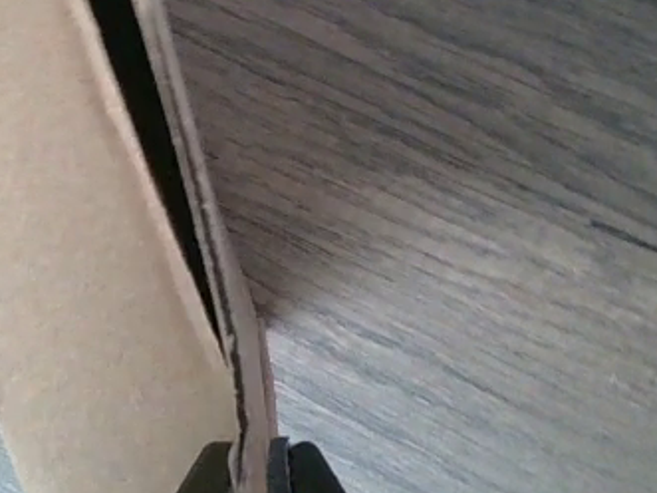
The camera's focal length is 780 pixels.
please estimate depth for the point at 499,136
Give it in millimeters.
It's about 220 millimeters away.
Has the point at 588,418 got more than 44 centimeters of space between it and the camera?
No.
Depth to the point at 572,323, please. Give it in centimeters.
21.7 centimeters from the camera.
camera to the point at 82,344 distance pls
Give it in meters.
The depth is 0.120 meters.
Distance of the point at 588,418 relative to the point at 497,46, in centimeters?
I'd say 10.4 centimeters.
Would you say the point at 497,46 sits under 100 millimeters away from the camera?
No.
